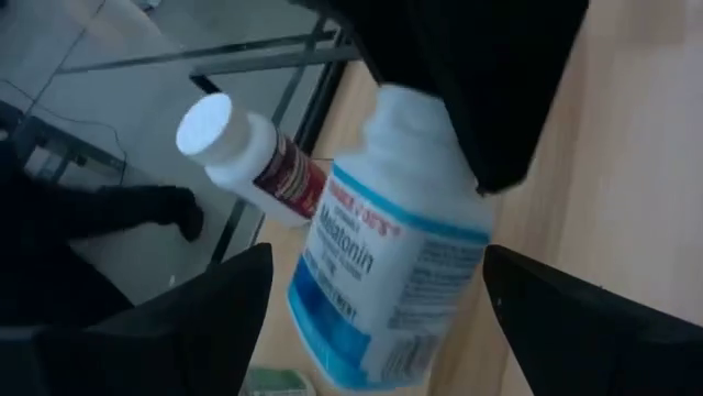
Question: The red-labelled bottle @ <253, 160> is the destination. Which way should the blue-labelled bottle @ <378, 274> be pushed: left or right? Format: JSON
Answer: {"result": "left"}

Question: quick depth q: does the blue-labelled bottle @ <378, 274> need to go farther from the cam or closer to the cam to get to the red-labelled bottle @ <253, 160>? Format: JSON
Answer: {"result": "farther"}

